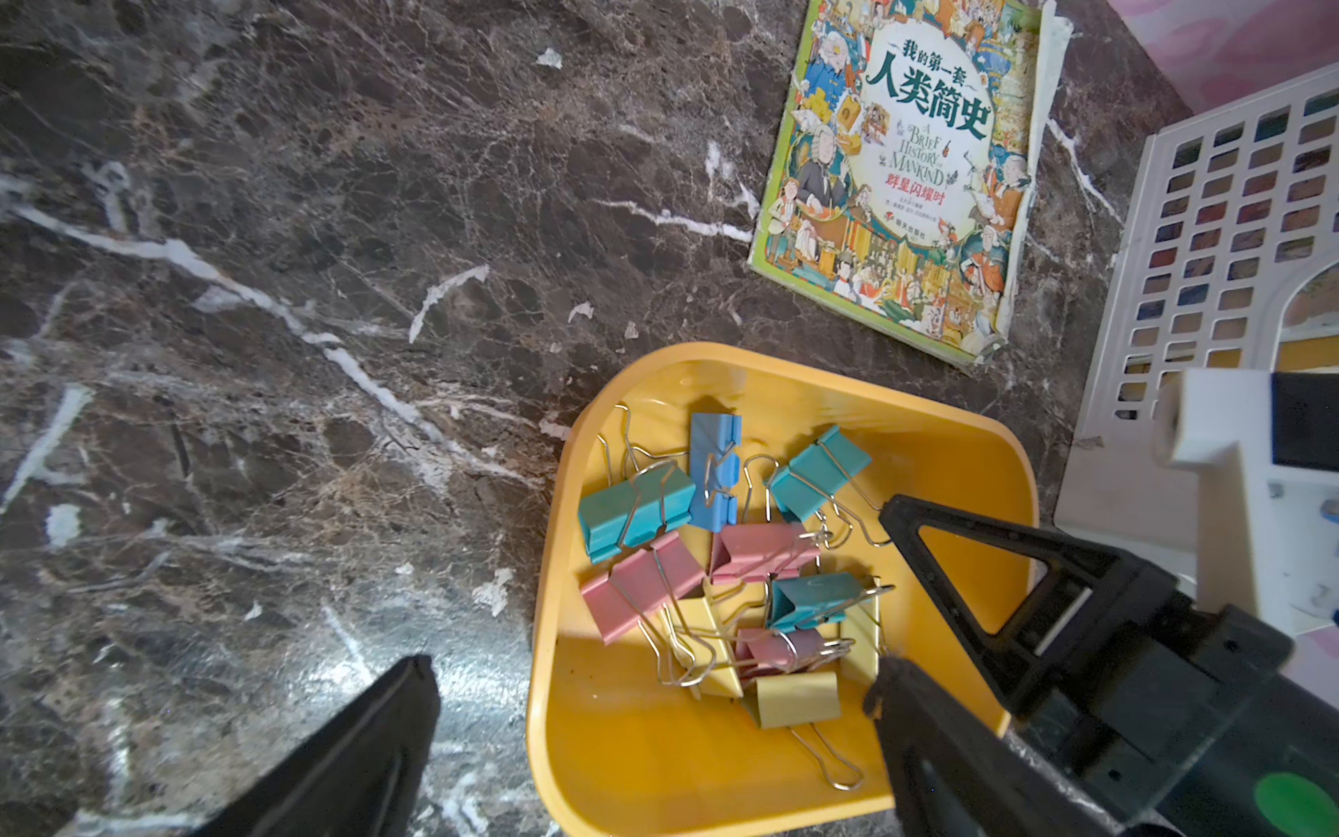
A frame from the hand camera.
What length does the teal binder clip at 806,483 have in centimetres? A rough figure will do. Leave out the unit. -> 5
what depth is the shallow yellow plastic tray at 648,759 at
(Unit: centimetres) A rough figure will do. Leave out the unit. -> 19
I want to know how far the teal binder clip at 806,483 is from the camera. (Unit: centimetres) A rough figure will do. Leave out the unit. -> 24
